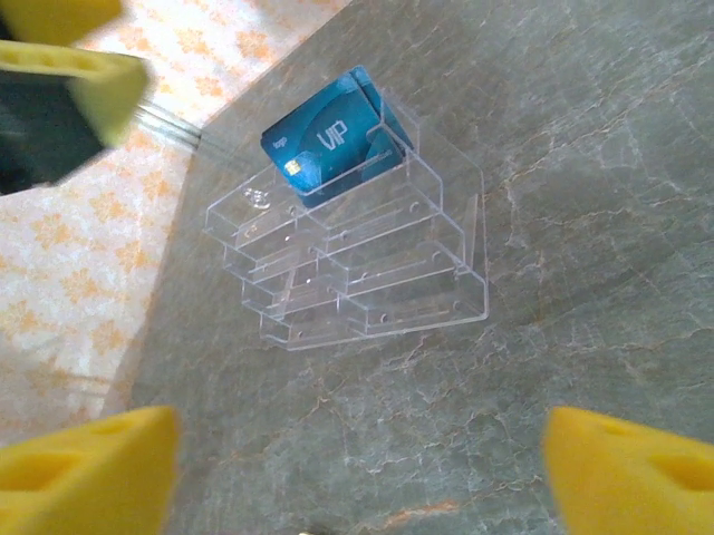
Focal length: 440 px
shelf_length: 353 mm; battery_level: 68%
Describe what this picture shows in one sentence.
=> A clear, tiered plastic rack holding some printed cards stands on a grey-green stone-patterned surface, with blurry yellow gripper parts at the edges and a pale floral pattern to the left.
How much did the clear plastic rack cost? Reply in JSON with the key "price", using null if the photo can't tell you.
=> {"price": null}
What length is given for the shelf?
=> 353 mm
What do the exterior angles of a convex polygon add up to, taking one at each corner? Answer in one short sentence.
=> They add up to 360 degrees.
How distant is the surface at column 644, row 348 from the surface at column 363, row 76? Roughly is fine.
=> 19 cm
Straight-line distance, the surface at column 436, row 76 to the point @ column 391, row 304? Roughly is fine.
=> 19 cm
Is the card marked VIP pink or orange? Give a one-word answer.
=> Blue
